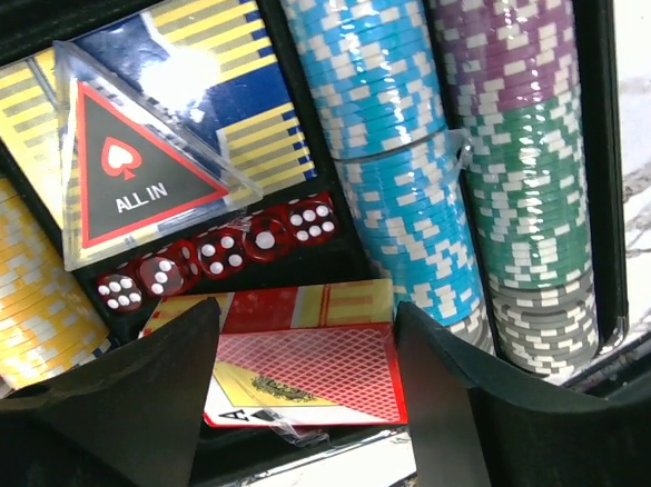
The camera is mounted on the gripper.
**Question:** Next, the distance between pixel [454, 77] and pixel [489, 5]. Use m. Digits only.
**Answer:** 0.022

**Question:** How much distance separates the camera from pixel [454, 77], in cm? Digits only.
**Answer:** 13.9

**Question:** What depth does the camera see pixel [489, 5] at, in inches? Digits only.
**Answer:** 4.8

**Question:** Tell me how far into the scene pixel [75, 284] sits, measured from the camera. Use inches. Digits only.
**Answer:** 6.3

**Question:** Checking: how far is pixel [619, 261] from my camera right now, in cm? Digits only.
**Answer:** 17.1

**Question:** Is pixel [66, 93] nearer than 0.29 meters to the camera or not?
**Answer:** yes

